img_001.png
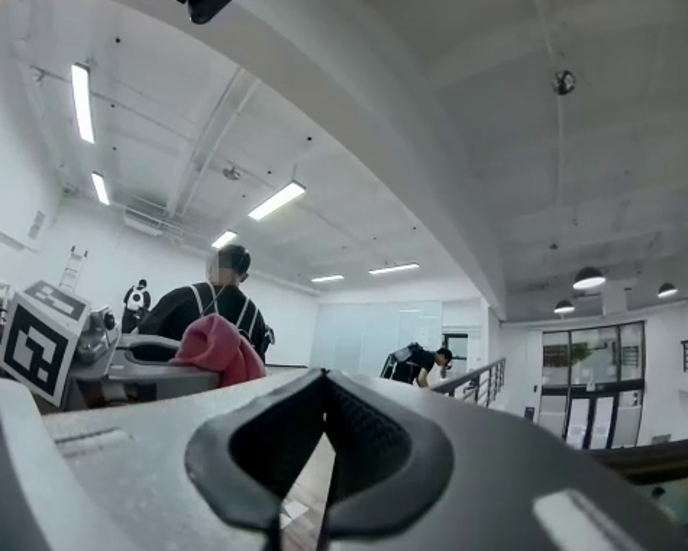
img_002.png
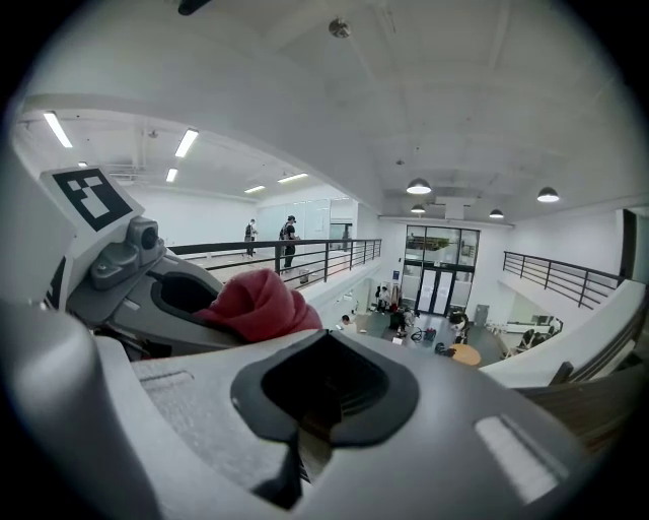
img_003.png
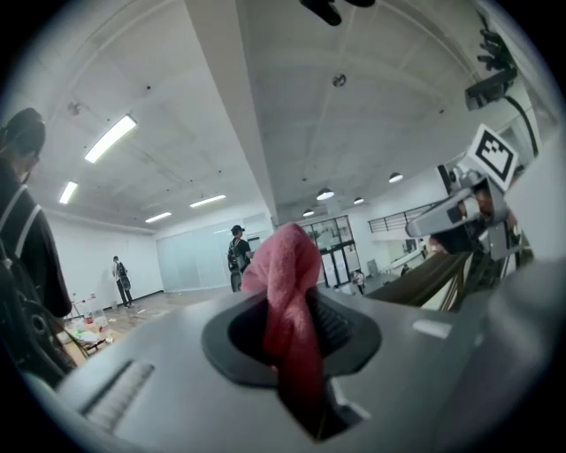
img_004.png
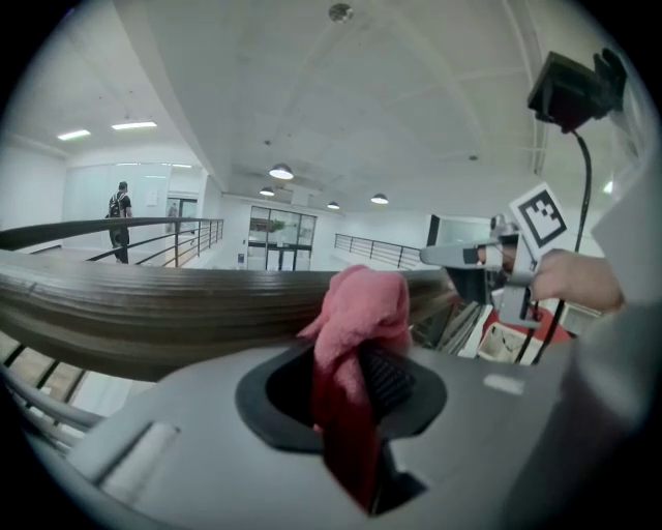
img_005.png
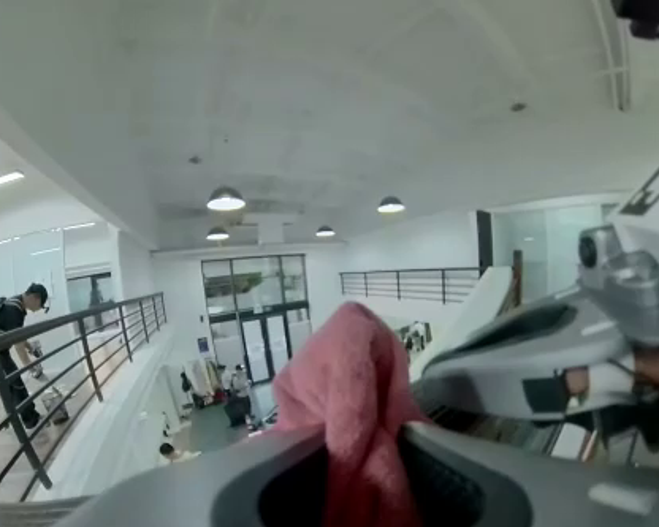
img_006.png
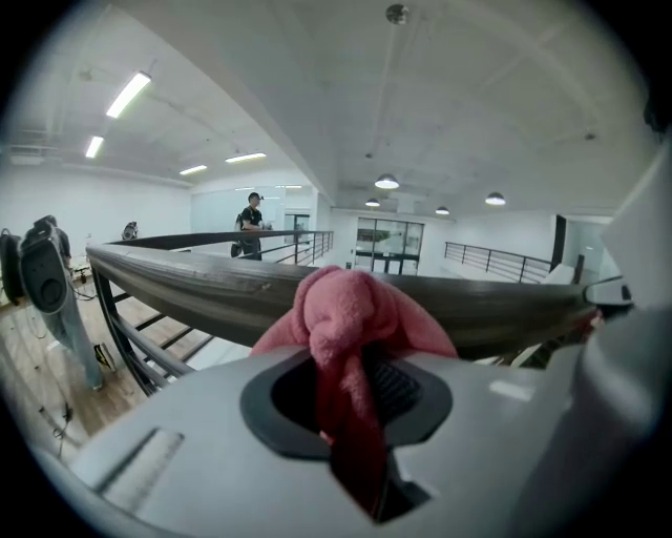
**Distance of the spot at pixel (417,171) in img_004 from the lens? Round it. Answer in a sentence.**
The depth is 4.2 meters.

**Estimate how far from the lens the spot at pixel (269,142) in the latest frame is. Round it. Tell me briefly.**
Somewhere near 3.6 meters.

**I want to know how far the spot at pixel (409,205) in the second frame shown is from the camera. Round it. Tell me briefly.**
6.3 meters or so.

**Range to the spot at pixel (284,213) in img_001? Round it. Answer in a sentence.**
It's about 4.4 meters away.

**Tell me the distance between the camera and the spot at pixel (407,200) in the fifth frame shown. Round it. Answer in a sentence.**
I'd say 5.5 meters.

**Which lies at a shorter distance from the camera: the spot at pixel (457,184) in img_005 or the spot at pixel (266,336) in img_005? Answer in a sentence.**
The spot at pixel (457,184) in img_005 is the nearer one.

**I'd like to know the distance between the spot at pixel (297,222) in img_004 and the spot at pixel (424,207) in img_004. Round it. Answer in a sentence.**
It comes to 5.9 meters.

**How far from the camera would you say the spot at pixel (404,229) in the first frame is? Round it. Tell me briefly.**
4.5 meters, roughly.

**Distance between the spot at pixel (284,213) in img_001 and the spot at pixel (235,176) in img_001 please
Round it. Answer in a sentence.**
They're about 2.3 meters apart.

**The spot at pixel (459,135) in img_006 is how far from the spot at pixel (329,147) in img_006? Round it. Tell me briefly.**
roughly 3.2 meters

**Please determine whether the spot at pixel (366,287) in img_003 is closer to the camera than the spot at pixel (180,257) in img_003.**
no

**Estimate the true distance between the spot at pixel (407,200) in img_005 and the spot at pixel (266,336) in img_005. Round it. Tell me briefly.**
About 6.0 meters, straight-line.

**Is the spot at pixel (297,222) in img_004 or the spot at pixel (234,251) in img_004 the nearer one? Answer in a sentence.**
It's the spot at pixel (234,251) in img_004.

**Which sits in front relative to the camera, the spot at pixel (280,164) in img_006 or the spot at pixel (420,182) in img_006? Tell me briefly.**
Closer: the spot at pixel (280,164) in img_006

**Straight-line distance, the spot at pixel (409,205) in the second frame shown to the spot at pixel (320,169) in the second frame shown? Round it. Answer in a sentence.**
The distance is about 5.5 meters.

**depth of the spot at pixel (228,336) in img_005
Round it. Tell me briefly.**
Estimated at 7.0 meters.

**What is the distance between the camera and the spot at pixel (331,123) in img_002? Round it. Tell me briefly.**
2.2 meters from the camera.

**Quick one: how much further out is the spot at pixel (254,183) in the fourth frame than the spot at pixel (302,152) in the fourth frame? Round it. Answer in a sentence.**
My estimate is 1.7 meters.

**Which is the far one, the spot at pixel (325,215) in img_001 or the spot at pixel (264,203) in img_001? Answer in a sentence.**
The spot at pixel (325,215) in img_001 sits farther back.

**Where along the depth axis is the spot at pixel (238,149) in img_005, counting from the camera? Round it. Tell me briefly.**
Roughly 4.2 meters from the viewpoint.

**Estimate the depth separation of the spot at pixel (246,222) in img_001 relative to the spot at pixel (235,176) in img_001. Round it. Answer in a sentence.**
The spot at pixel (246,222) in img_001 is farther by 2.8 meters.

